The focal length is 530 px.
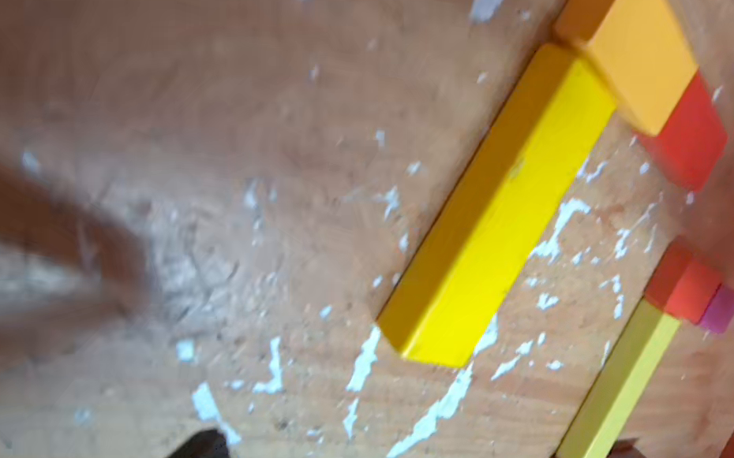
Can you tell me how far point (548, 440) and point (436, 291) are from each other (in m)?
0.156

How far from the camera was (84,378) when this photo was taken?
0.397 feet

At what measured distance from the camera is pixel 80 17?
9.0 cm

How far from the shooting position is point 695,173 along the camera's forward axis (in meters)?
0.197

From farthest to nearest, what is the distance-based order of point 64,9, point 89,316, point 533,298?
point 533,298 > point 89,316 > point 64,9

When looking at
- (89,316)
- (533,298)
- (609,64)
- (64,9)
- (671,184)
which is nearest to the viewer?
(64,9)

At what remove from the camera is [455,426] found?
0.206 meters

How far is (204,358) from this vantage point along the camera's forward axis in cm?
13.3

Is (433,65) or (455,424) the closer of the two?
(433,65)

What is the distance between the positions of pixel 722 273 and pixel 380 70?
30.6cm

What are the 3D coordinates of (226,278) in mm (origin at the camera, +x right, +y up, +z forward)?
(-28, -9, 126)

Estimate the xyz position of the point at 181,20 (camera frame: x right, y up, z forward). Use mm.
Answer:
(-30, 34, 96)

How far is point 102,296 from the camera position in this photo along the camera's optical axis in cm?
11.4

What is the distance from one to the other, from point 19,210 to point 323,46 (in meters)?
0.056

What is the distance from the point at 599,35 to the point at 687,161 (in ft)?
0.299

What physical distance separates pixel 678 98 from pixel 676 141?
2.0 cm

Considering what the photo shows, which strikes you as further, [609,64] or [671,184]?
[671,184]

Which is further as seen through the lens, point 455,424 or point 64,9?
point 455,424

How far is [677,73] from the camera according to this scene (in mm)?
156

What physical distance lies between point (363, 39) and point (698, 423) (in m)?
0.479

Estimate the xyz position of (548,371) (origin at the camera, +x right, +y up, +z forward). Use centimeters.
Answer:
(8.1, -5.8, 23.0)

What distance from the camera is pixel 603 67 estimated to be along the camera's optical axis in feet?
0.449

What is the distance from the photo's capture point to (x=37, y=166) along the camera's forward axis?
0.098 m
